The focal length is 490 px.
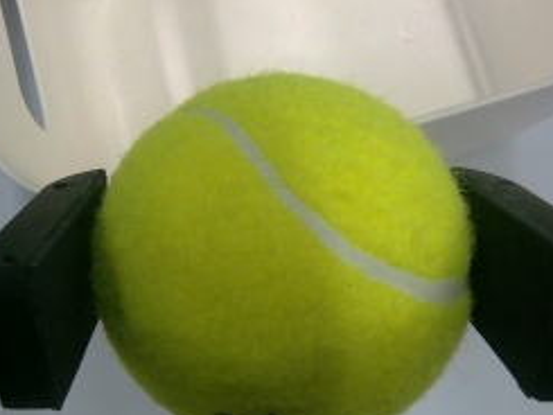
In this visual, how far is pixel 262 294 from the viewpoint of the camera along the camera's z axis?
0.235 ft

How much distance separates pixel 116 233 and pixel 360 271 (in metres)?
0.04

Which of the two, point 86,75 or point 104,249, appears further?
point 86,75

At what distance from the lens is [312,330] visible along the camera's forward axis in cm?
7.1

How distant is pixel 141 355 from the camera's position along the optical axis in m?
0.08

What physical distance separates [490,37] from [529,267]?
25.4 centimetres

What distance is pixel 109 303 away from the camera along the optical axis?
0.271 ft

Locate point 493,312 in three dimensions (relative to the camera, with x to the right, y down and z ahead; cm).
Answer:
(3.9, 1.9, 9.1)

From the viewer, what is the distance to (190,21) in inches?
11.57

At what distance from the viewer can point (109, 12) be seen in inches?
11.39

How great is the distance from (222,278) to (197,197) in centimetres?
1.3

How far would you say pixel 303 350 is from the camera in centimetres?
7.1

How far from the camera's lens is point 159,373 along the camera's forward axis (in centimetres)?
7.8

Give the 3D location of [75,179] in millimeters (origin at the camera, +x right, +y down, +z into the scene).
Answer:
(-41, -6, 97)

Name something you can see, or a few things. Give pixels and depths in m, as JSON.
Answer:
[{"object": "yellow-green tennis ball", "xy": [283, 269], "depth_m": 0.072}]

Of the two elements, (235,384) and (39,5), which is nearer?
(235,384)

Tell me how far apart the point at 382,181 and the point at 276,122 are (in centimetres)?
1.9

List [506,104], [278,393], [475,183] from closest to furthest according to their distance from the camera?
[278,393], [475,183], [506,104]
